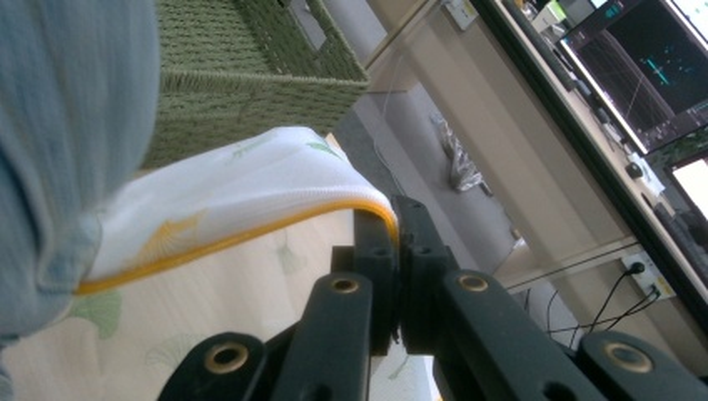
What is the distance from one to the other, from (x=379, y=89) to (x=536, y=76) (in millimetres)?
1171

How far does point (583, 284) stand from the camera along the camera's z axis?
4.521 ft

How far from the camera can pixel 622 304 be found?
1285 millimetres

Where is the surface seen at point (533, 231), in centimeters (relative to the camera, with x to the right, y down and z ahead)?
(72.5, 12.2, 145.8)

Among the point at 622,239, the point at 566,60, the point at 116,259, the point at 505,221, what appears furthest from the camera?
the point at 505,221

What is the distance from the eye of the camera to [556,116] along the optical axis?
0.866 metres

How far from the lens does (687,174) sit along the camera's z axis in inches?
53.57

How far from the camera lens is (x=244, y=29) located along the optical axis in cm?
50.2

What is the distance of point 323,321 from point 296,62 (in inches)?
18.35

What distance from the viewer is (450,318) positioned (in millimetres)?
65

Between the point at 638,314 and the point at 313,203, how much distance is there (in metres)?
1.584

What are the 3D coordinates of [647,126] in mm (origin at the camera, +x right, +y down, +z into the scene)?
(1172, -300, 1438)

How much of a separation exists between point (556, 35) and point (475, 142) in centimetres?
61.9

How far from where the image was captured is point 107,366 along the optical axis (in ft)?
0.800

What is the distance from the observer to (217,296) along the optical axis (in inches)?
12.23

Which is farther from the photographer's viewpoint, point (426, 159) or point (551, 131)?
point (426, 159)

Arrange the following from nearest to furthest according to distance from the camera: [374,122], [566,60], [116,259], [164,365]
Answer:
1. [116,259]
2. [164,365]
3. [566,60]
4. [374,122]

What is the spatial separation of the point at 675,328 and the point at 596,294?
0.230 metres

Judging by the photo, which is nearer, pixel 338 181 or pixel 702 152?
pixel 338 181

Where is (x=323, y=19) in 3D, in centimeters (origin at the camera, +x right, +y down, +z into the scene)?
(-3.6, -21.9, 43.5)

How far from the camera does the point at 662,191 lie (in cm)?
145.0

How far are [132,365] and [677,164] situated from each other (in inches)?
71.04

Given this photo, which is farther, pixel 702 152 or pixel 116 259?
pixel 702 152
